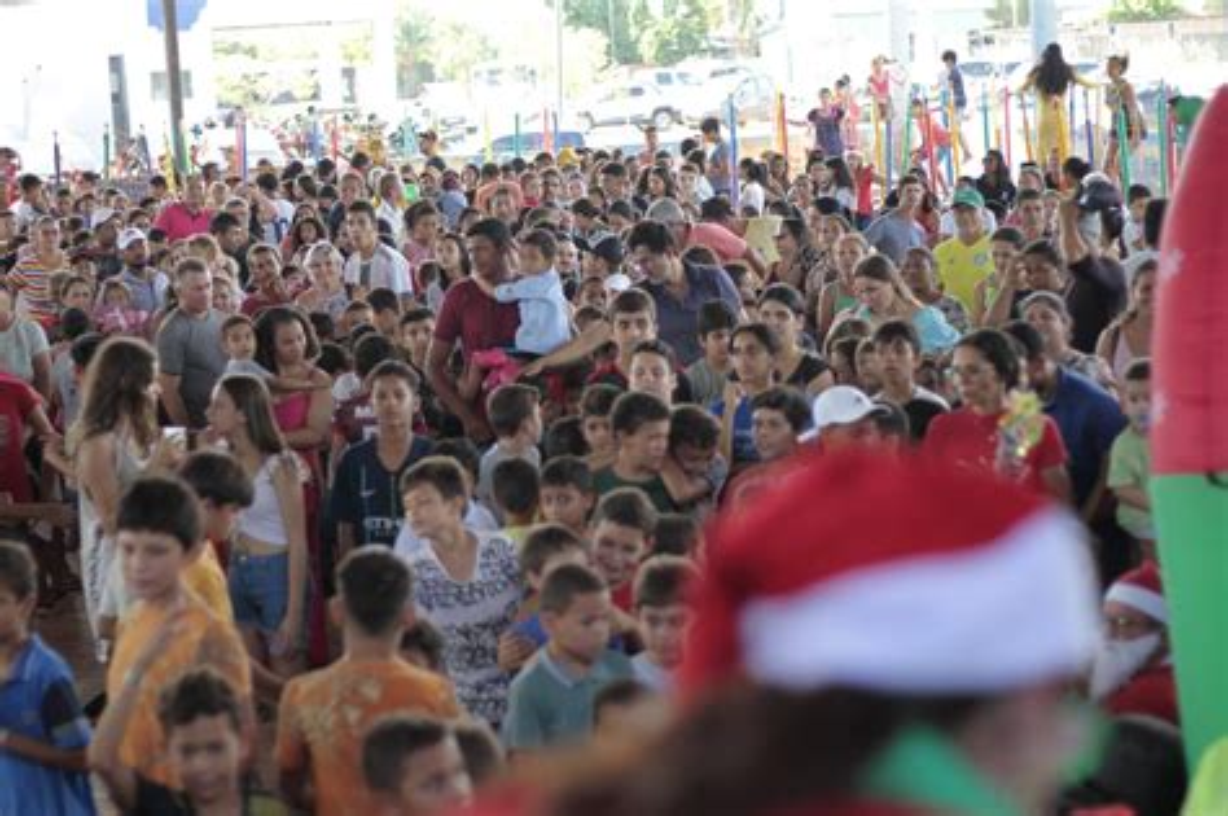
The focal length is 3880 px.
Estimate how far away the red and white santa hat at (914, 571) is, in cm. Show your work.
Endpoints: (693, 581), (1097, 581)
Physical size ≈ 32.3 cm
Size in the image = 1097 − 693 = 404 px
Depth = focal length × physical size ÷ size in the image = 3880 × 32.3 ÷ 404 = 310.2 cm
